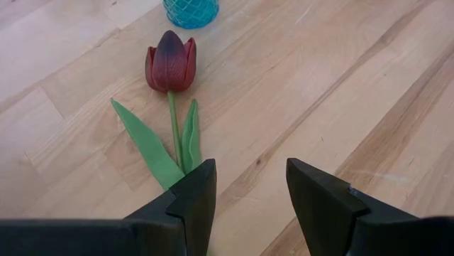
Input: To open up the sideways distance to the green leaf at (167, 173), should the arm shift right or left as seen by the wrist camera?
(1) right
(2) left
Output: 1
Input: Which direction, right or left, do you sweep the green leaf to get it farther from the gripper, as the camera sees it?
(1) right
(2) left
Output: 2
